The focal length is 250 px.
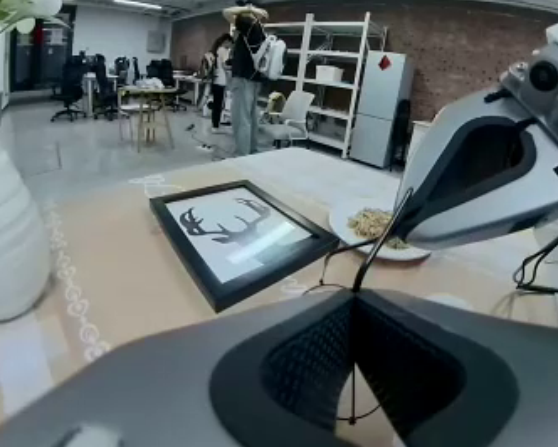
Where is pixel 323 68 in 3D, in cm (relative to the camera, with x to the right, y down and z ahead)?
(54.7, -220.2, 310.5)

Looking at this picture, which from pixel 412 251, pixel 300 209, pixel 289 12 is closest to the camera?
pixel 412 251

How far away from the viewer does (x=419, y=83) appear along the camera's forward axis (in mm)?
2778

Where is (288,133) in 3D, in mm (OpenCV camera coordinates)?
(80, -1058, 2885)

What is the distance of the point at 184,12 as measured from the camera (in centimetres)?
500.0

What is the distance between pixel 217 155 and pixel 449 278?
10.052 ft

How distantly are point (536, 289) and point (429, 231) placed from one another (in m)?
0.258

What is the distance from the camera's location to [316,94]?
3571 millimetres

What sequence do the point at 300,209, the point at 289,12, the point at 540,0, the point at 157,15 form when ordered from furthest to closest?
the point at 157,15 → the point at 289,12 → the point at 540,0 → the point at 300,209

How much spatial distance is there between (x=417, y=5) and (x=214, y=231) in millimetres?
4113

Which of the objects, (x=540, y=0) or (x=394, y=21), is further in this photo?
(x=394, y=21)

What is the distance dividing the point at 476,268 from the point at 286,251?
0.234 m

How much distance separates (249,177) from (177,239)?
0.730ft

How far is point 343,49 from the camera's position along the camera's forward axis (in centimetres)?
317.9

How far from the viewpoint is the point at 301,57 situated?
326.2 centimetres

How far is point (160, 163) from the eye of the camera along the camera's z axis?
104.94 inches

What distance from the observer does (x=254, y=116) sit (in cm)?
266.9

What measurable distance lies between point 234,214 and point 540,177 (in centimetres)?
31.8

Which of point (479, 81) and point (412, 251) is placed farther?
point (479, 81)

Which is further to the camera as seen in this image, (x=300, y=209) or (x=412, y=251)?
(x=300, y=209)

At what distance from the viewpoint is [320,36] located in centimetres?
330.1

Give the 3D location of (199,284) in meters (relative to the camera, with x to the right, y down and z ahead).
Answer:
(-0.072, 0.055, 0.236)

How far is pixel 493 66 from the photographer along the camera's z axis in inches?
78.79
